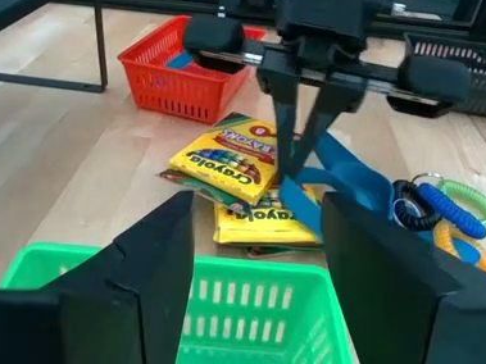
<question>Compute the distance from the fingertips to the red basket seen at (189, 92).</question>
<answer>About 27.8 cm</answer>
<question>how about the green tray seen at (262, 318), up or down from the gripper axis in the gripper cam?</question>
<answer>Down</answer>
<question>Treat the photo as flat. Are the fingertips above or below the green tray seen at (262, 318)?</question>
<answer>Above</answer>
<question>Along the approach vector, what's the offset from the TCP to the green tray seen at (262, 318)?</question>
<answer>About 6.3 cm</answer>
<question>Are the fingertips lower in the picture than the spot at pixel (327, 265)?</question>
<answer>No</answer>
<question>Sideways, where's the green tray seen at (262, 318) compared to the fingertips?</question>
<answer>1.2 cm to the right</answer>
